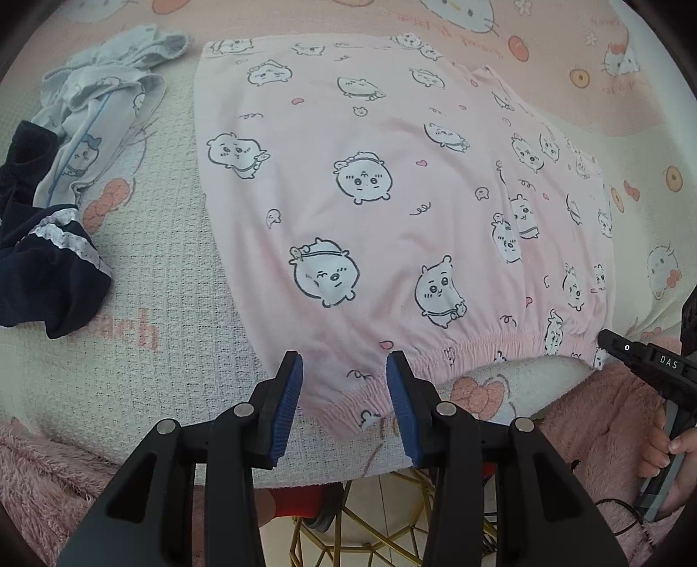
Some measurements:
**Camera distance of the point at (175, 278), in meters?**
0.132 meters

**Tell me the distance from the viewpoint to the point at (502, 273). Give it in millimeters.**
168 millimeters

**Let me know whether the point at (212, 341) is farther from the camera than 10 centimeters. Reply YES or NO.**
YES

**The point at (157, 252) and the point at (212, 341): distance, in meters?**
0.065 meters

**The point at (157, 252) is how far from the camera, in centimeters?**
13.2 centimeters

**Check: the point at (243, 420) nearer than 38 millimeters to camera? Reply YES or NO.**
NO

